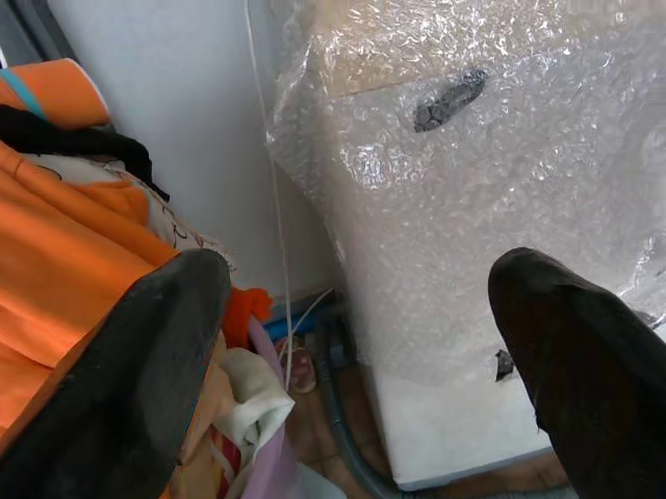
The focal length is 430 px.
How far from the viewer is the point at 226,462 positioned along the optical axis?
0.25 m

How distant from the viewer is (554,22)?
0.780ft

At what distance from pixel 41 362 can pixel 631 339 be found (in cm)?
21.4

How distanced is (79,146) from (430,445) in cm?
57.6

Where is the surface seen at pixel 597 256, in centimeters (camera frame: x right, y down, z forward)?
(20.2, 0.6, 32.4)

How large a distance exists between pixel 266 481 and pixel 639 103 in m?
0.33

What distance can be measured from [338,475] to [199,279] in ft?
2.86

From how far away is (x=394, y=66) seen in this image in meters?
0.24

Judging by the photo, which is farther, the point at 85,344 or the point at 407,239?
the point at 407,239

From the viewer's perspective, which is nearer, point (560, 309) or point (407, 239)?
point (560, 309)

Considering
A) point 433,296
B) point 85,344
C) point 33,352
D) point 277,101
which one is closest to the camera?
point 85,344

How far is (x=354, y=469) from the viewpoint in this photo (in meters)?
0.82

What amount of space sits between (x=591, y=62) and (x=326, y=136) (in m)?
0.17

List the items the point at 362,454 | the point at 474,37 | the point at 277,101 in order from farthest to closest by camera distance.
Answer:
the point at 362,454
the point at 277,101
the point at 474,37

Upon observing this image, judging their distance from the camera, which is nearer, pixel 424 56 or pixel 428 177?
pixel 424 56

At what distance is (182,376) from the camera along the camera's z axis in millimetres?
75

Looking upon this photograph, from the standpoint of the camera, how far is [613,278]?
0.34 meters

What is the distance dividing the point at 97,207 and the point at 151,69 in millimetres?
585

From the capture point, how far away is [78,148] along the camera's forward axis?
11.78 inches

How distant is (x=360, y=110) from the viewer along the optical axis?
0.842ft

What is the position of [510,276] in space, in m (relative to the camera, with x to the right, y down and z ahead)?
(0.039, 0.006, 0.094)

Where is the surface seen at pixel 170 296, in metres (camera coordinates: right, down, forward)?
(-0.029, 0.008, 0.073)

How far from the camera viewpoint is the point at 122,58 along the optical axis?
2.299ft
